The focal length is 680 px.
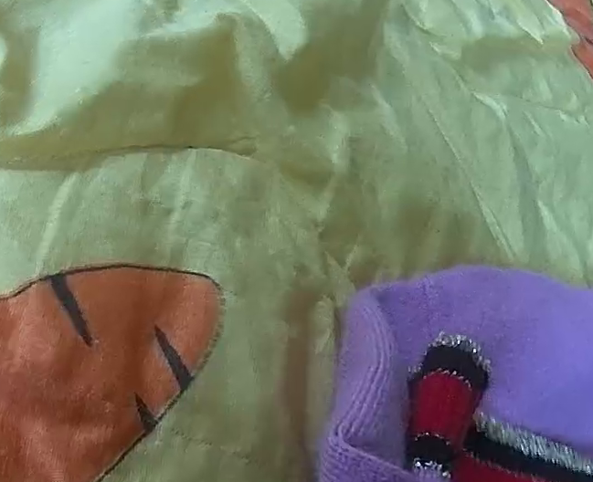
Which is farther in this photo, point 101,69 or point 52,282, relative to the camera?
point 101,69

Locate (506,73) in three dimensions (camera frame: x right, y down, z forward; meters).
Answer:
(0.090, -0.076, 0.285)

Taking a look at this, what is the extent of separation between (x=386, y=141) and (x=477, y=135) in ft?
0.175

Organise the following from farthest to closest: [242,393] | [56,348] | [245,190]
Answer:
1. [245,190]
2. [242,393]
3. [56,348]

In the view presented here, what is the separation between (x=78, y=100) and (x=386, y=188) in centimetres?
9.2

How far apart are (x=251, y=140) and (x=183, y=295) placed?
0.050m

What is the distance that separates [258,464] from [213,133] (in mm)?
81

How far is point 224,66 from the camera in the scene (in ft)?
0.587

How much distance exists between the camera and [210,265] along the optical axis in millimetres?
154

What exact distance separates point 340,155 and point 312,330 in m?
0.055

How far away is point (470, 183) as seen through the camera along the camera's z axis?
0.230 meters

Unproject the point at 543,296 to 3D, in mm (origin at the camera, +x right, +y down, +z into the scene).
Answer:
(79, 16, 208)

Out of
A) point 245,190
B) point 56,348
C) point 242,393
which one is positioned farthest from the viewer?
point 245,190

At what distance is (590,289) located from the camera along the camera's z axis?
233 millimetres

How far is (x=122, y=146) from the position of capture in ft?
0.506

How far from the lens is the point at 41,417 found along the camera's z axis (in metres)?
0.119

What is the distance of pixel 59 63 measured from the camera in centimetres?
15.5

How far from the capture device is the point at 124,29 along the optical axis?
0.555ft

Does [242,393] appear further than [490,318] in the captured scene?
No

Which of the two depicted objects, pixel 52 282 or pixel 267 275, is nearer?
pixel 52 282

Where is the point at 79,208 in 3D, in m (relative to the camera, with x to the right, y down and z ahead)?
(-0.047, -0.008, 0.142)

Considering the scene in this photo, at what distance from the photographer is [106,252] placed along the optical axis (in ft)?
0.460

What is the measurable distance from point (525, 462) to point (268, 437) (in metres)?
0.072
